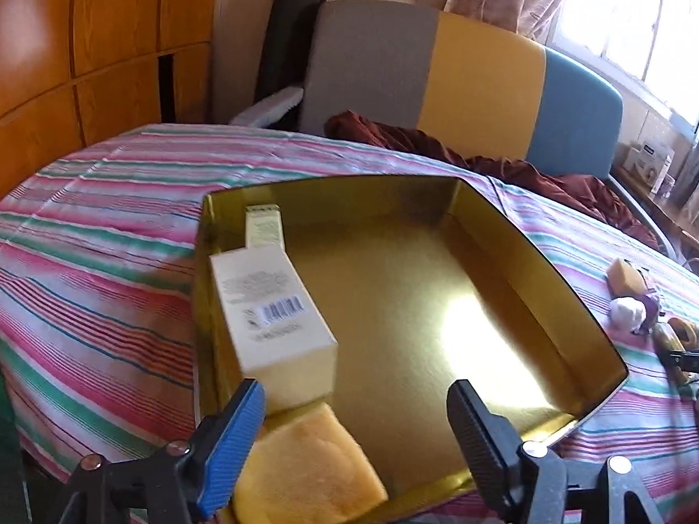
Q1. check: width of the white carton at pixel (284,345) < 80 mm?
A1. yes

